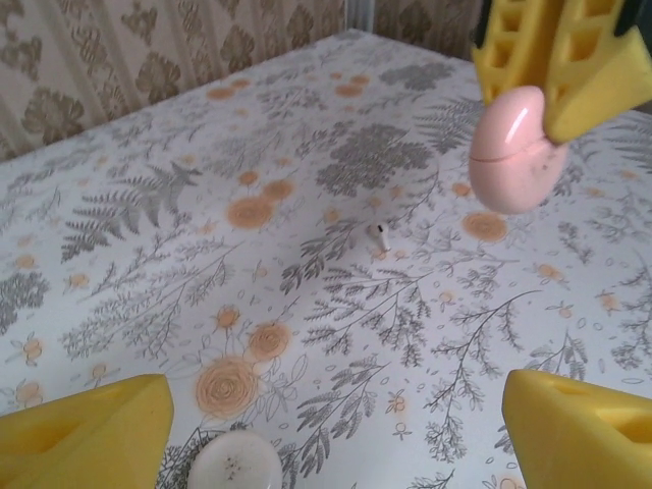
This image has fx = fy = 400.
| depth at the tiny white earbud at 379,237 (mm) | 353 |
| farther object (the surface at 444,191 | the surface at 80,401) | surface at 444,191 |
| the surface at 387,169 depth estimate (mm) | 430 |
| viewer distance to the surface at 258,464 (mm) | 208 |
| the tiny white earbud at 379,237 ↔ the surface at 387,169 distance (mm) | 109 |
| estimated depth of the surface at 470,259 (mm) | 338 |
